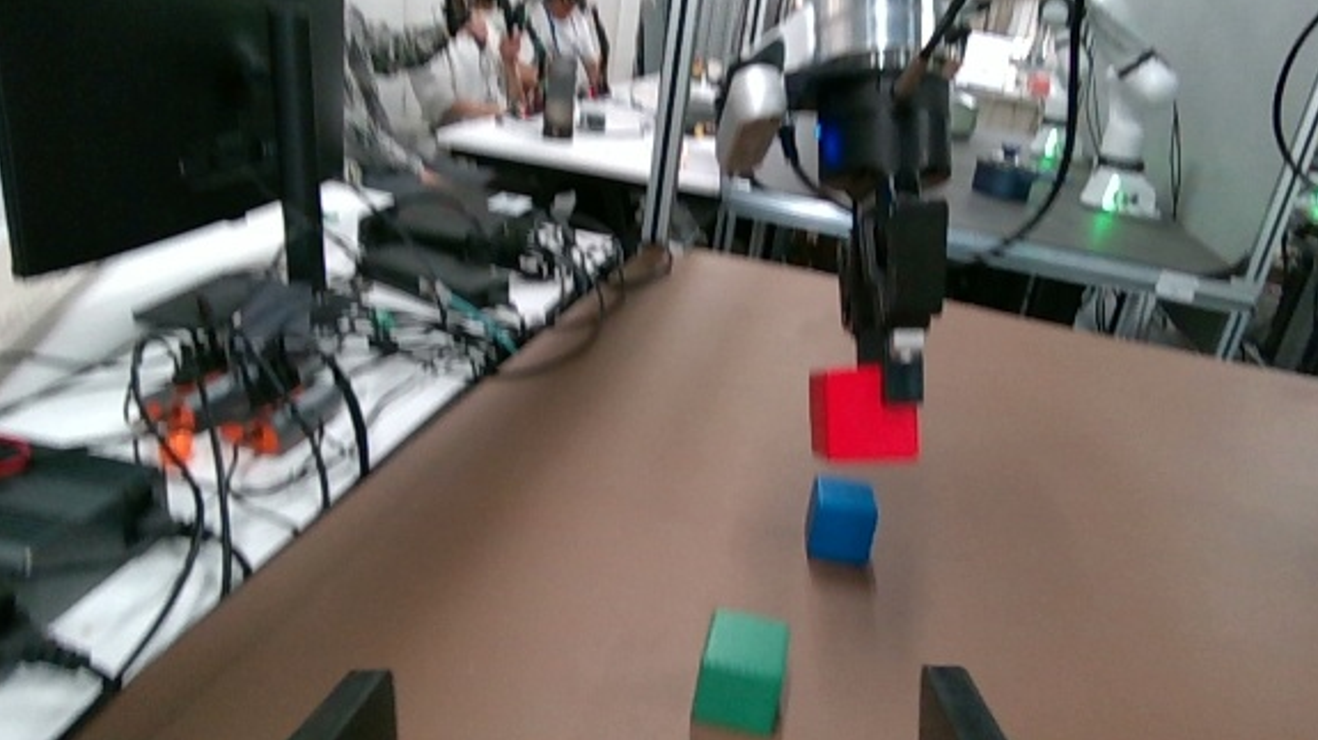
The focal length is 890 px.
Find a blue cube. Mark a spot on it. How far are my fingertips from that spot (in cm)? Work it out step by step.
Where the fingertips would meet: at (659, 685), depth ≈ 16.4 cm
Blue cube: at (844, 521), depth ≈ 70.1 cm
Ahead = object depth - fingertip depth = 70.1 - 16.4 = 53.7 cm
Right of the fingertips ≈ 11.2 cm
Down from the fingertips ≈ 7.3 cm
Straight-line distance = √(ahead² + right² + down²) = √(53.7² + 11.2² + 7.3²) = 55.3 cm
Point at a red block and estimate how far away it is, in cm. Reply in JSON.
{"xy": [865, 413], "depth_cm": 49.3}
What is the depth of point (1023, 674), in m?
0.624
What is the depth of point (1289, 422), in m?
1.199
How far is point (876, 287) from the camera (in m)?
0.477
